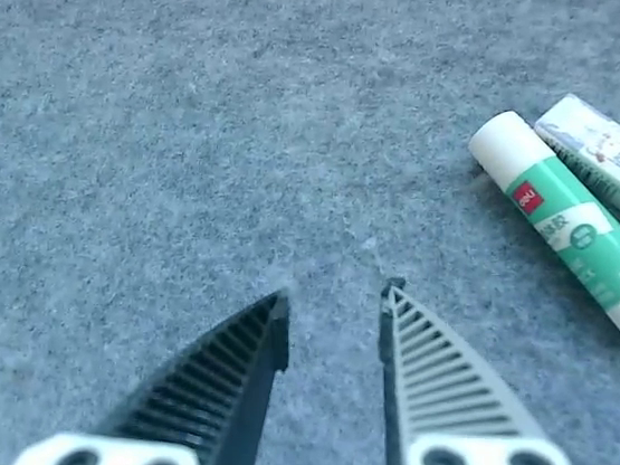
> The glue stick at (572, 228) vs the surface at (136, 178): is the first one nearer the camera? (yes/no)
yes
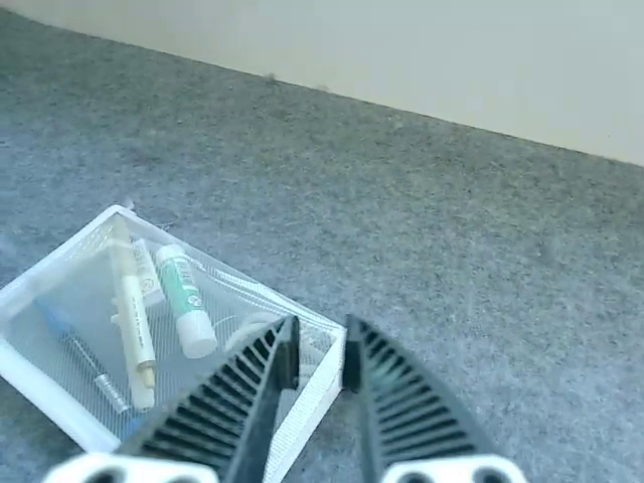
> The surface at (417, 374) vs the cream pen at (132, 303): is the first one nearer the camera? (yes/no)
yes
